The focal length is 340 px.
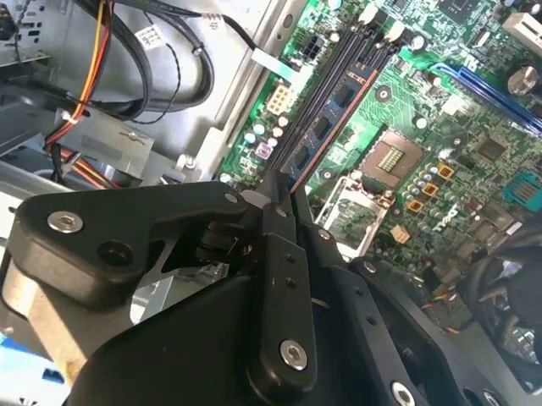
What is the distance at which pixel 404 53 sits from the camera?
0.232m

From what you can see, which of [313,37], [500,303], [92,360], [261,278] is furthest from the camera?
[500,303]

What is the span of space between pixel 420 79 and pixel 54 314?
0.257m

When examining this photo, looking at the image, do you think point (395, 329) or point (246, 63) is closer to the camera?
point (395, 329)

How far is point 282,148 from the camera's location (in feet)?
0.849

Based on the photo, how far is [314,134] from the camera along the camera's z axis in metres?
0.152

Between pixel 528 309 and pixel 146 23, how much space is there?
321 millimetres

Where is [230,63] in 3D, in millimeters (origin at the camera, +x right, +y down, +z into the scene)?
(-29, -103, 247)

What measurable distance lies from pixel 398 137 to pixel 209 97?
15.0cm

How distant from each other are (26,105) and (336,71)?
0.205m

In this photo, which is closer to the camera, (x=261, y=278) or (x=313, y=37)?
(x=261, y=278)

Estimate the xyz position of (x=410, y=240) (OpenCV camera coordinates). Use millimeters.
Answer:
(131, 36, 313)

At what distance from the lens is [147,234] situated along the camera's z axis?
0.254 feet

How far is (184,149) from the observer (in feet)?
0.917

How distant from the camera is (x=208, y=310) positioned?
7.3 cm

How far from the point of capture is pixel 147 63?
220 mm

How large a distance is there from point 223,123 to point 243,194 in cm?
15.7

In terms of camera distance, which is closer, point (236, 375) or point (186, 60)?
point (236, 375)

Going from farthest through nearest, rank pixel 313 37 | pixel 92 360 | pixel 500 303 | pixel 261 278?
pixel 500 303
pixel 313 37
pixel 261 278
pixel 92 360

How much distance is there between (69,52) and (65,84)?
23 mm

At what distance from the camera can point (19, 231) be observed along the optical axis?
6.4 cm

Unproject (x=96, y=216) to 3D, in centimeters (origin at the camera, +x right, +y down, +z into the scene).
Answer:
(-3.9, 0.3, 7.5)

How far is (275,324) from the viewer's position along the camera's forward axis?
6.7cm
